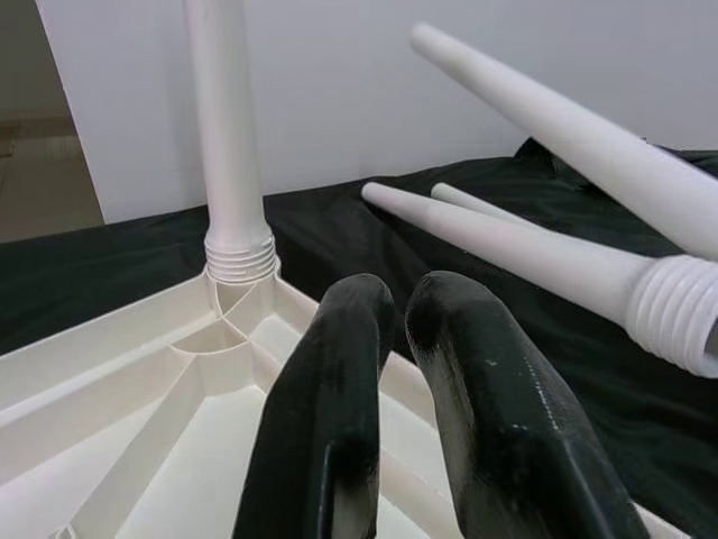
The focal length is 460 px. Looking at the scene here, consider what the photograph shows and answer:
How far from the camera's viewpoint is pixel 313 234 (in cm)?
48.2

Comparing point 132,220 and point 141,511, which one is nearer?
point 141,511

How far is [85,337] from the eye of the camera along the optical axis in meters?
0.297

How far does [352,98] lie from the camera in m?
0.546

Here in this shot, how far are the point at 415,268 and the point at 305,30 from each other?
288 millimetres

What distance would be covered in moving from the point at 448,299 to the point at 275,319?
0.940 ft

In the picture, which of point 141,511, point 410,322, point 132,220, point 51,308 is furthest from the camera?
point 132,220

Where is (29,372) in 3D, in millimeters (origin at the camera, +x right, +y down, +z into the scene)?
(-211, 64, 281)

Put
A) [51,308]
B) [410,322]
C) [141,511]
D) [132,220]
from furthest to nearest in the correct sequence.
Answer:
1. [132,220]
2. [51,308]
3. [141,511]
4. [410,322]

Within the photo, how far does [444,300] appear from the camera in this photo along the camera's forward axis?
0.081 m

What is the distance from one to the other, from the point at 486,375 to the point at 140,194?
1.747 ft

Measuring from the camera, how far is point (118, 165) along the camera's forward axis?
484mm

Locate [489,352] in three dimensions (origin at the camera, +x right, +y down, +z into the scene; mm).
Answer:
(18, 12, 65)

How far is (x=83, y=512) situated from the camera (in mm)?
209

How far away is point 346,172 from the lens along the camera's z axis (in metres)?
0.593

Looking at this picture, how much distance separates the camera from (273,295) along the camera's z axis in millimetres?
355

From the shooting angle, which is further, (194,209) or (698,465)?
(194,209)

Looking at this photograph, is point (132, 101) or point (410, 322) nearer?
point (410, 322)

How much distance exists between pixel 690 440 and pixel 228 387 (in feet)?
0.951

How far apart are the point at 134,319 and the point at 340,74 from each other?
0.361 meters

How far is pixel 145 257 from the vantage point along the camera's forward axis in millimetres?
452

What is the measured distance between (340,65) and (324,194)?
6.08 inches

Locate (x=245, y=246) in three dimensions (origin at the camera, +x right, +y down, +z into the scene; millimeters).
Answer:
(-89, -17, 335)
